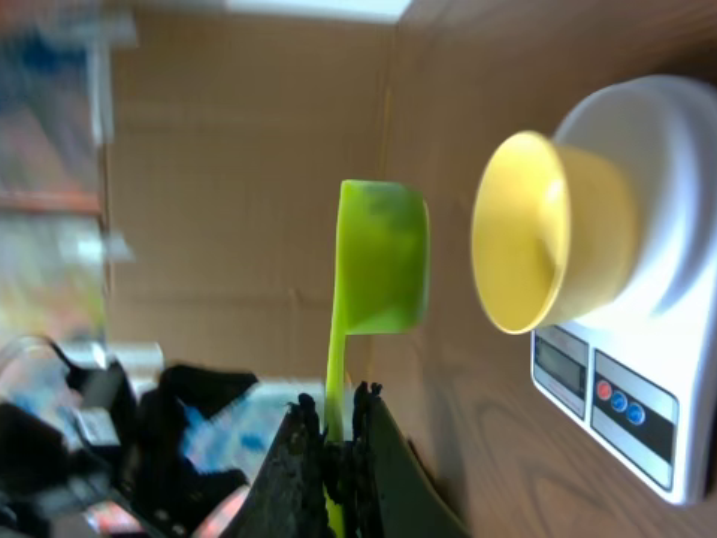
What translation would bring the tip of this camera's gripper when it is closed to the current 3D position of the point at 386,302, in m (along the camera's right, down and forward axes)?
(0.013, -0.027, 0.015)

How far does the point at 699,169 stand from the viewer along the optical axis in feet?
0.759

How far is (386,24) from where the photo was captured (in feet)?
3.319

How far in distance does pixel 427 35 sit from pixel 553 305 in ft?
2.126

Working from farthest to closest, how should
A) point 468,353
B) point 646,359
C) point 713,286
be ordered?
point 468,353 > point 646,359 > point 713,286

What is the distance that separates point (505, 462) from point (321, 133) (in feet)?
2.508

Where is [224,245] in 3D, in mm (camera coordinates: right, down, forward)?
(-294, -51, 1044)

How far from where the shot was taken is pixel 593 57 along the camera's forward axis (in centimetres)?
36.6

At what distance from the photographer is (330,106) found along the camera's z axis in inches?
40.24

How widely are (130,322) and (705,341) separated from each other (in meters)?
1.054

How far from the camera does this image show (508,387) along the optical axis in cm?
47.1

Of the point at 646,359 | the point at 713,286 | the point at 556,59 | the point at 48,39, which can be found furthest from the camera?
the point at 48,39

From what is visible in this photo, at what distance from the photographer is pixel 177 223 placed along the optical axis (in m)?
1.020

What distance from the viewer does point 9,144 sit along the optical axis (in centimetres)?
94.9

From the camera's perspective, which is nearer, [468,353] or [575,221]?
[575,221]

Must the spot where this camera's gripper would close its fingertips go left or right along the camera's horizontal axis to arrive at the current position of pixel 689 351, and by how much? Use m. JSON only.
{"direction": "right", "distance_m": 0.168}

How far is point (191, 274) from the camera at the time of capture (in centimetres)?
104.6

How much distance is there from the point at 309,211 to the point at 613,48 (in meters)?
0.768

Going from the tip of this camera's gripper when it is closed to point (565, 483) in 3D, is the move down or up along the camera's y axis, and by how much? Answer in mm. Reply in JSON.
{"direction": "down", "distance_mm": 127}

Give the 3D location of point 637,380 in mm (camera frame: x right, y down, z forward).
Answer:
(155, 62, 283)

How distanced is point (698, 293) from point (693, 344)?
0.081ft

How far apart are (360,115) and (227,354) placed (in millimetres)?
608

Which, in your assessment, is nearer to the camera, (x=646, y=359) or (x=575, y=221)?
(x=575, y=221)

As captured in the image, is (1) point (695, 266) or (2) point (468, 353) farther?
(2) point (468, 353)

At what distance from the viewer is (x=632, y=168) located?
0.871ft

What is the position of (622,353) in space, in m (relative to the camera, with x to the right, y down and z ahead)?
(0.152, 0.049, 0.292)

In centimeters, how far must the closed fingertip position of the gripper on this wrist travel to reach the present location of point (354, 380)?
107.6
